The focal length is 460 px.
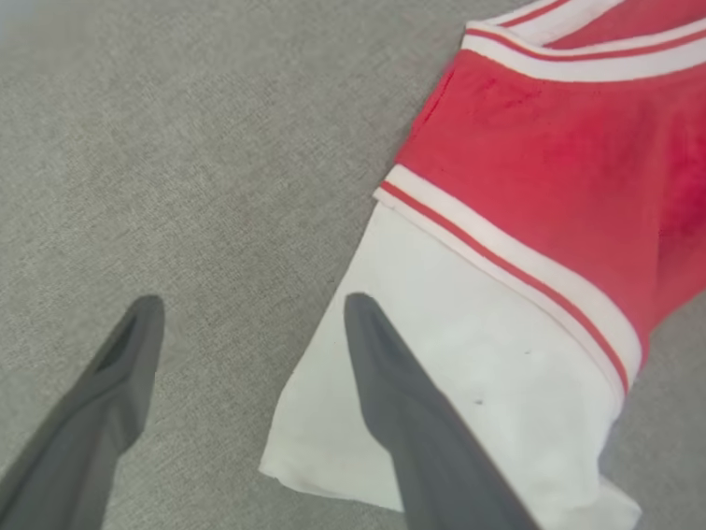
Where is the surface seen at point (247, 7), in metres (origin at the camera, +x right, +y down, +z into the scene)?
(-0.054, -0.132, 0.227)

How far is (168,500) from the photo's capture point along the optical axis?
0.179 m

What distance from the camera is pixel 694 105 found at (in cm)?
20.8

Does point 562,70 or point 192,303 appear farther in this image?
point 562,70

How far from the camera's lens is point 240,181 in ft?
0.676

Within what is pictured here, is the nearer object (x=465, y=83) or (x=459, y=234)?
(x=459, y=234)

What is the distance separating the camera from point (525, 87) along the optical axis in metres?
0.220

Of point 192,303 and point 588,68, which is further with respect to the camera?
point 588,68

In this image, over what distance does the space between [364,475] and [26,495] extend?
0.509ft

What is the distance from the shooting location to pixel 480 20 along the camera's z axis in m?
0.232

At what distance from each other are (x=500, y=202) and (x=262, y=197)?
10.1cm

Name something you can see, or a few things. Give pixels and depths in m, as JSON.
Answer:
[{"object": "garment", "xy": [565, 168], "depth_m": 0.204}]

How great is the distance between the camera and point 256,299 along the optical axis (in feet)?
0.644

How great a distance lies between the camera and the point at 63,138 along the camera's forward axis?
0.677ft

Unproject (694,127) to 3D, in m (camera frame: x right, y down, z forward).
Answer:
(0.138, -0.056, 0.205)

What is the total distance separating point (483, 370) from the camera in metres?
0.184

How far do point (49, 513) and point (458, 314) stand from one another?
0.533 ft

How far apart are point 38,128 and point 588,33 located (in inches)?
10.75
